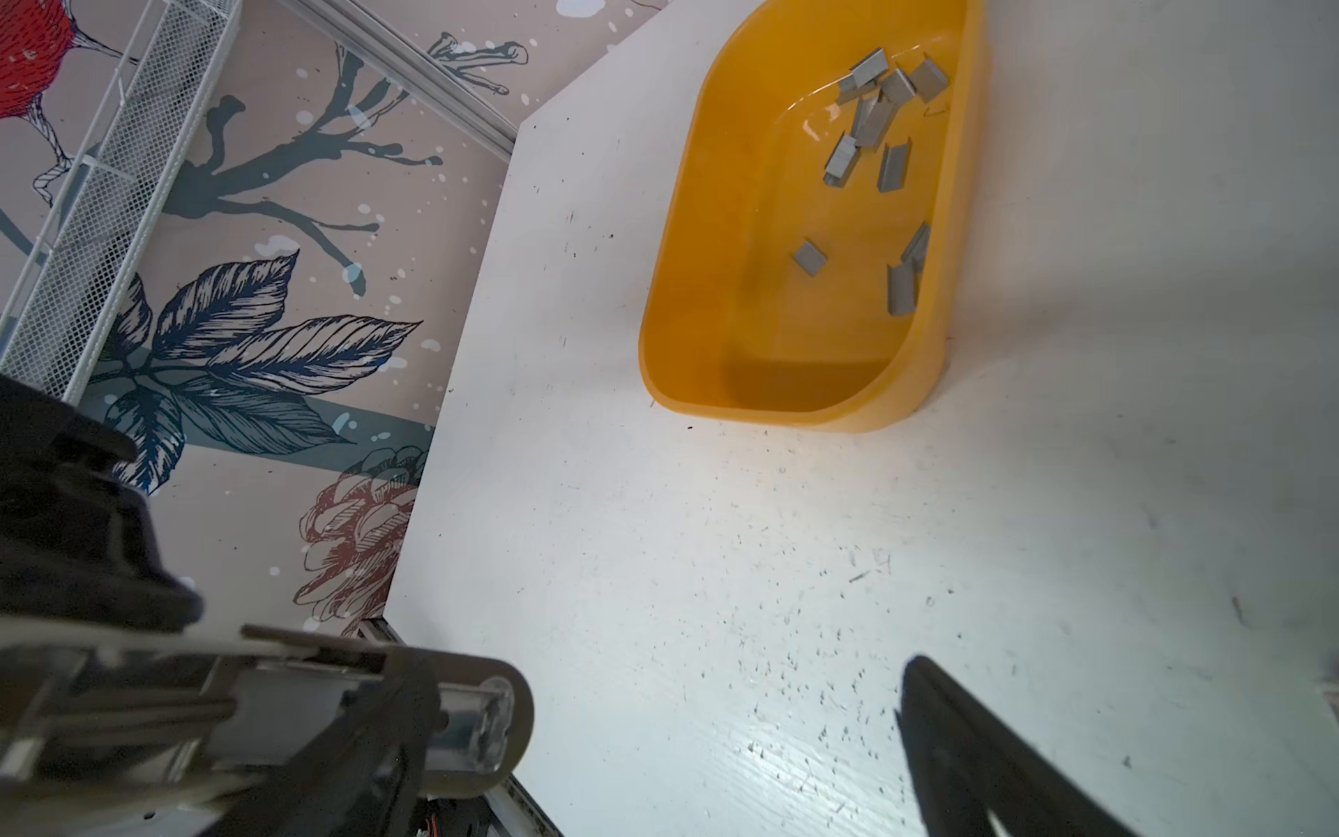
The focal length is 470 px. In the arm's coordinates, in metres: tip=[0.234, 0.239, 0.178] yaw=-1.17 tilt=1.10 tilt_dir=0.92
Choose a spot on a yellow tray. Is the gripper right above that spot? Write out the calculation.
Yellow tray: at (674, 290)
Spot straight below the gripper: (928, 655)
Error right in the image ≈ -0.089 m
Error up in the image ≈ 0.194 m
Image right, in the arm's axes = (cos(yaw), sin(yaw)) = (cos(-1.17), sin(-1.17)) = (0.390, -0.921)
Image up, in the arm's axes = (-sin(yaw), cos(yaw)) = (0.921, 0.390)
Move = error right × image right + error up × image up = -0.089 × (0.390, -0.921) + 0.194 × (0.921, 0.390) = (0.144, 0.158) m
New position = tip + move = (0.234, 0.239) + (0.144, 0.158) = (0.378, 0.397) m
Length of the move = √(0.144² + 0.158²) = 0.214 m
Lined up (within 0.02 m)? 0.214 ≥ 0.02, so no
